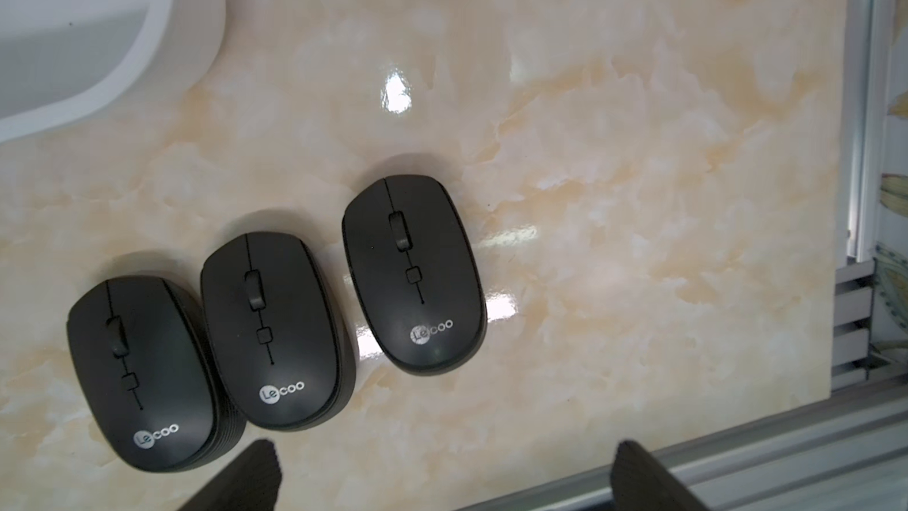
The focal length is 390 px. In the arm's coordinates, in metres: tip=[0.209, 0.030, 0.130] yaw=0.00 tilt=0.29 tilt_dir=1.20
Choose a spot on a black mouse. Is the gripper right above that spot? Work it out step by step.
Black mouse: pixel (168, 419)
Spot straight below the gripper: (427, 328)
Offset right in the picture ~ -0.118 m
Offset up in the picture ~ -0.038 m
Picture right, in the arm's axes = (cos(yaw), sin(yaw)) = (cos(0.00), sin(0.00)) = (1.000, 0.000)
Picture up, in the arm's axes = (-sin(yaw), cos(yaw)) = (0.000, 1.000)
Move = offset right * picture right + offset up * picture up = -0.118 * (1.000, 0.000) + (-0.038) * (0.000, 1.000) = (-0.118, -0.038) m
Goal = tip + move = (0.209, 0.030) + (-0.118, -0.038) = (0.091, -0.008) m
Distance to move = sqrt((-0.118)**2 + (-0.038)**2) = 0.124 m
Lined up (within 0.02 m)? 0.124 >= 0.02, so no
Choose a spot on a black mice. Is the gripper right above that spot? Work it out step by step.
Black mice: pixel (410, 258)
Spot straight below the gripper: (427, 328)
Offset right in the picture ~ -0.008 m
Offset up in the picture ~ 0.030 m
Picture right, in the arm's axes = (cos(yaw), sin(yaw)) = (cos(0.00), sin(0.00)) = (1.000, 0.000)
Picture up, in the arm's axes = (-sin(yaw), cos(yaw)) = (0.000, 1.000)
Move = offset right * picture right + offset up * picture up = -0.008 * (1.000, 0.000) + 0.030 * (0.000, 1.000) = (-0.008, 0.030) m
Goal = tip + move = (0.209, 0.030) + (-0.008, 0.030) = (0.201, 0.060) m
Distance to move = sqrt((-0.008)**2 + 0.030**2) = 0.031 m
Lined up (within 0.02 m)? 0.031 >= 0.02, so no
